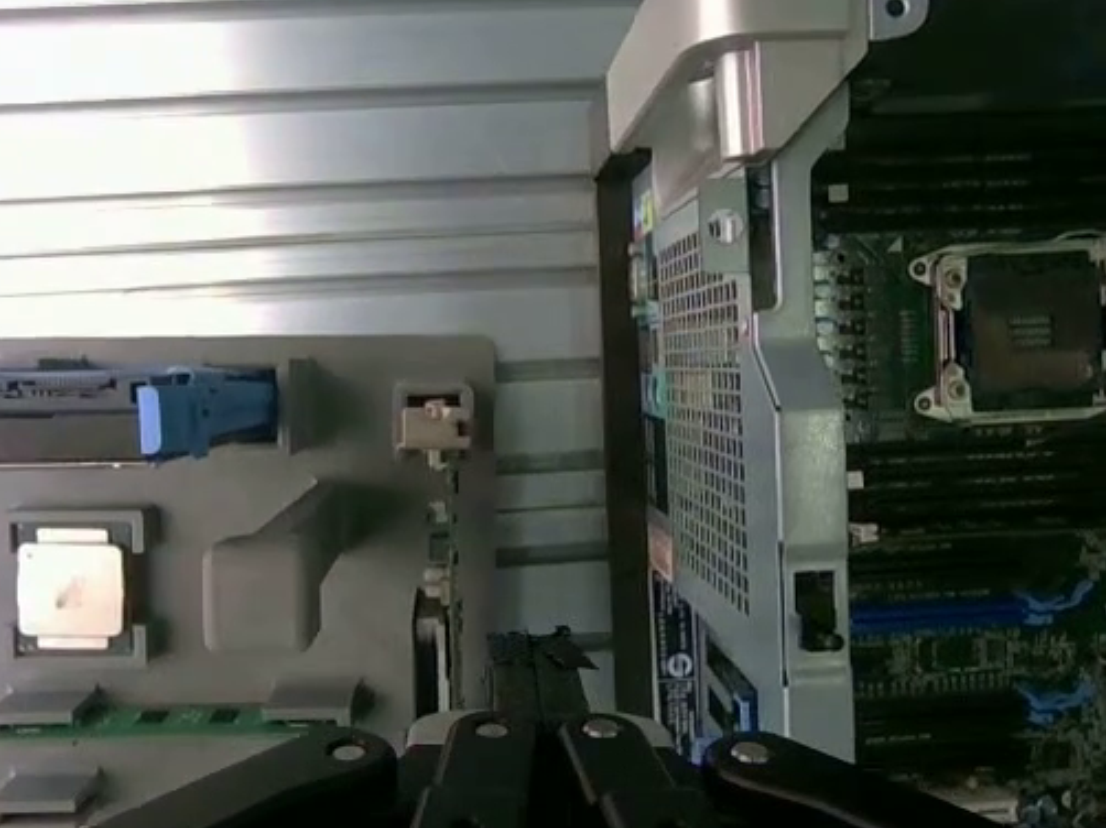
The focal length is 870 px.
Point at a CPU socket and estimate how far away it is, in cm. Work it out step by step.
Location: (1034, 324)
Opposite edges: (1023, 243), (1029, 421)
Size in the image = √((1029 - 1023)² + (421 - 243)²) = 178 px
Real size ≈ 7.5 cm
Depth = focal length × real size / size in the image = 870 × 7.5 / 178 = 36.7 cm
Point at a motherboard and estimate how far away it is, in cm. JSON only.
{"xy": [1005, 274], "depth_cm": 35.8}
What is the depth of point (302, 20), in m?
0.370
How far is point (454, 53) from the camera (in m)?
0.371
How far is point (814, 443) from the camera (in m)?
0.207
